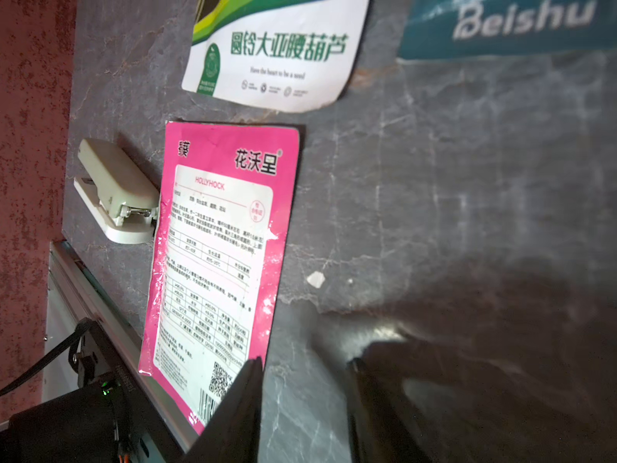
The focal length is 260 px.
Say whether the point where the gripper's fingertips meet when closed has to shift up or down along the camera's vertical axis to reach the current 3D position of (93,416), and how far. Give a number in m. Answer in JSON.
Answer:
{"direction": "down", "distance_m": 0.082}

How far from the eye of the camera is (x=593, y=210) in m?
0.065

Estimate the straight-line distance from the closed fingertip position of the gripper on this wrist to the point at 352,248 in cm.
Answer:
4.7

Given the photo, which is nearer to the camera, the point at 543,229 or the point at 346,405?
the point at 543,229

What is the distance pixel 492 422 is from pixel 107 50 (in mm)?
368

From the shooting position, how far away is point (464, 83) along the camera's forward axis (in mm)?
77

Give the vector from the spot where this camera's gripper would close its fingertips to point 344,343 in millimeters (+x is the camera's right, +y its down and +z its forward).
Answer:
(17, -8, 8)

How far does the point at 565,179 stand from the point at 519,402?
5.7cm

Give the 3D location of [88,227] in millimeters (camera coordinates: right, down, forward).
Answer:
(-247, -4, 281)

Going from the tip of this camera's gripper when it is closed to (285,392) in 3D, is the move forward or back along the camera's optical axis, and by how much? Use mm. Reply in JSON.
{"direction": "forward", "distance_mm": 26}

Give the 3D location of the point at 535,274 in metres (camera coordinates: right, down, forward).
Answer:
(0.060, 0.011, 0.071)

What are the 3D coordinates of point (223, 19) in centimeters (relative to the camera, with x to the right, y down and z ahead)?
(-4.5, -10.5, 13.4)

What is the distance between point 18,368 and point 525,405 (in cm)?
63.2

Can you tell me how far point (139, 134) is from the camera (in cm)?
20.4

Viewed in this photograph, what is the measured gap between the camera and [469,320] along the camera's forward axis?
3.14 inches

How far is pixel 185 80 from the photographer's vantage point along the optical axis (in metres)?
0.156

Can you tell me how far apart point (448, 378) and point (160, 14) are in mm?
262

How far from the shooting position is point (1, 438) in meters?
0.168

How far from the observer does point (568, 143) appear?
6.6 centimetres

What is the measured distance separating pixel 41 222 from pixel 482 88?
1.771 ft

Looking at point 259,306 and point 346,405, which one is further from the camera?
point 259,306

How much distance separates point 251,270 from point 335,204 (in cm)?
5.4

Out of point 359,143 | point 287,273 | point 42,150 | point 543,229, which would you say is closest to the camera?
point 543,229

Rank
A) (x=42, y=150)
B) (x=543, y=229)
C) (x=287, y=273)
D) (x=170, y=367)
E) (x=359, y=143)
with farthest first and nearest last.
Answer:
1. (x=42, y=150)
2. (x=170, y=367)
3. (x=287, y=273)
4. (x=359, y=143)
5. (x=543, y=229)

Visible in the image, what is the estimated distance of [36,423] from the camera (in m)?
0.175

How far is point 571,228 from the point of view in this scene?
0.220ft

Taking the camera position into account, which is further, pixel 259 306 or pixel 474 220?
pixel 259 306
